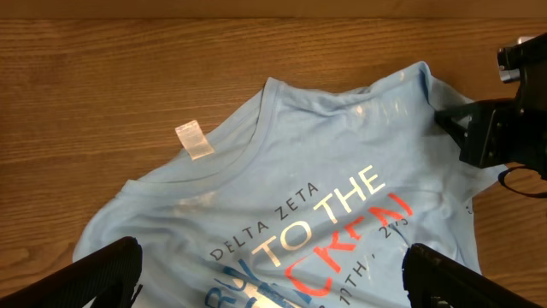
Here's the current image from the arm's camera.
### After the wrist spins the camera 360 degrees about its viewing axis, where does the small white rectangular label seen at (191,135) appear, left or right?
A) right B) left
B)

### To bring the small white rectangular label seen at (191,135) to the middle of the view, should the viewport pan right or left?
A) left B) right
A)

